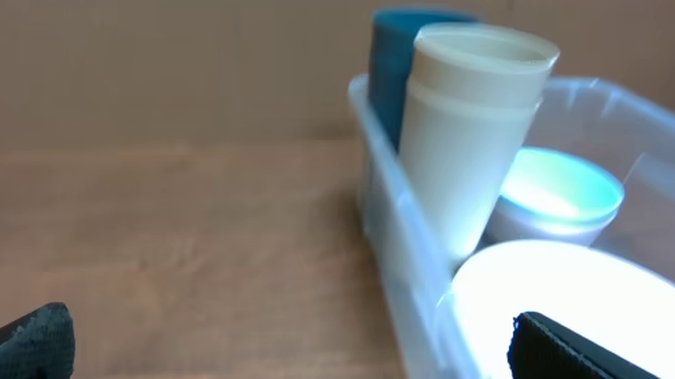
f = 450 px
The distance separating the beige cup from the fingertips is 9 inches.
For alignment with the container @ (x=664, y=154), the direction of travel is right.
Counting only the direction the gripper points, the container @ (x=664, y=154) is ahead of the jaw tips by 11 inches.
